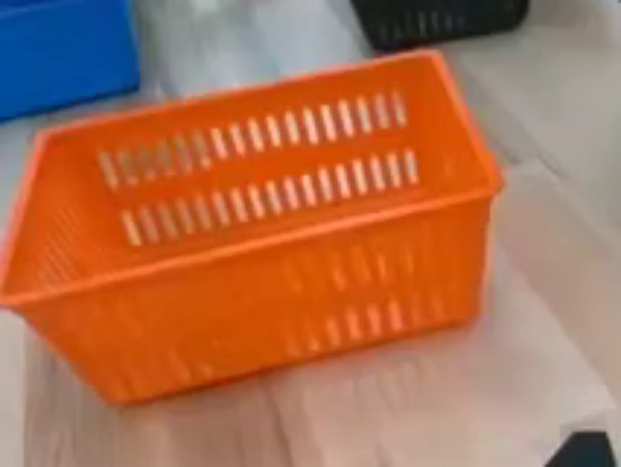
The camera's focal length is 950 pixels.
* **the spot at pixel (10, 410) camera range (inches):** 13.8
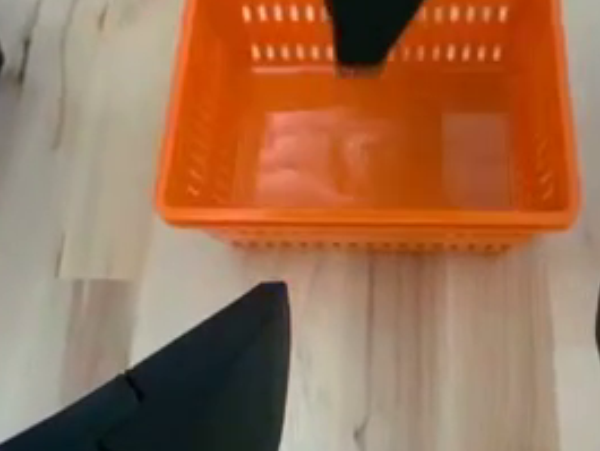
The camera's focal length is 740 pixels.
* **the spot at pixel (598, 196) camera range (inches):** 12.5
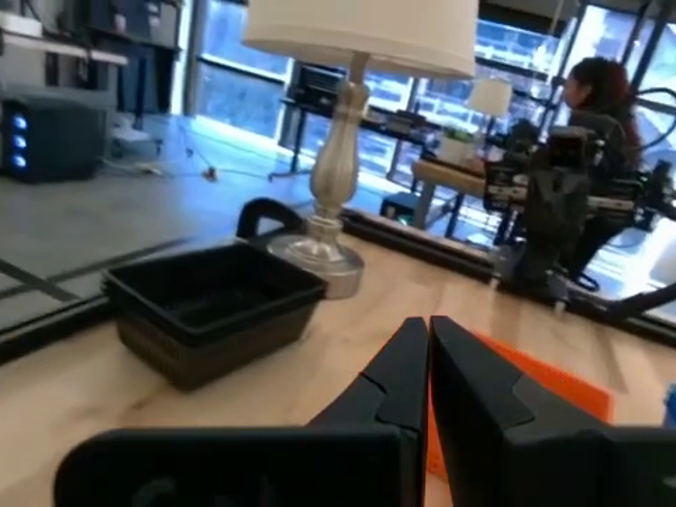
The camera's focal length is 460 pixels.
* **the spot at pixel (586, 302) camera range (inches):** 27.2
